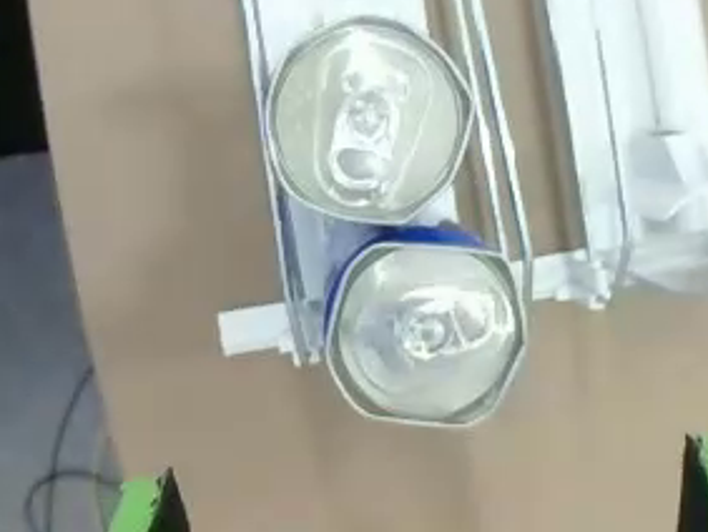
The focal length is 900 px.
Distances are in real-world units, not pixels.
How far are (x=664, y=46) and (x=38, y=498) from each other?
1212mm

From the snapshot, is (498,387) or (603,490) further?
(603,490)

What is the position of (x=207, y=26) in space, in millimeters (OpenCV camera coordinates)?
(-59, -95, 348)

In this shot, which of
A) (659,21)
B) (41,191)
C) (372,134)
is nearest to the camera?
(372,134)

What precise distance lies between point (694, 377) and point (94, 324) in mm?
257

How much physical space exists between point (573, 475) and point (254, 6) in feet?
0.781

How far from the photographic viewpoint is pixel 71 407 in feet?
4.214

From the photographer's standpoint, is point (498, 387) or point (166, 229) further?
point (166, 229)

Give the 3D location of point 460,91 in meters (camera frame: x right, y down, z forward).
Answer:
(0.026, -0.043, 0.219)

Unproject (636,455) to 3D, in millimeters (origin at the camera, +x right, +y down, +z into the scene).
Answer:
(123, 84, 380)

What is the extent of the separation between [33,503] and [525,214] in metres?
1.157

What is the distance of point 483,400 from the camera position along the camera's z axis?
22.7cm

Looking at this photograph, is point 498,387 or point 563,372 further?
point 563,372

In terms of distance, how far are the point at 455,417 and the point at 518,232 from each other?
15.1 cm

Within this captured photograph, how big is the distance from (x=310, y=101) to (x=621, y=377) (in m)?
0.221

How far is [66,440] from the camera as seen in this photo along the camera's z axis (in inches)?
50.77

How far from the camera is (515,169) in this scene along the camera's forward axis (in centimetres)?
36.0

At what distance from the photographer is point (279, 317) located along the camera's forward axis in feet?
1.188

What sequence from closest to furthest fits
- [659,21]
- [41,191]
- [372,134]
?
[372,134] → [659,21] → [41,191]

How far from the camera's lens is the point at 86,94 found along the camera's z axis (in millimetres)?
350

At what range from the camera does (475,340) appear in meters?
0.224

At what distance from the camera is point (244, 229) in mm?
359

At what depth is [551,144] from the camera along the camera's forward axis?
35.9 centimetres
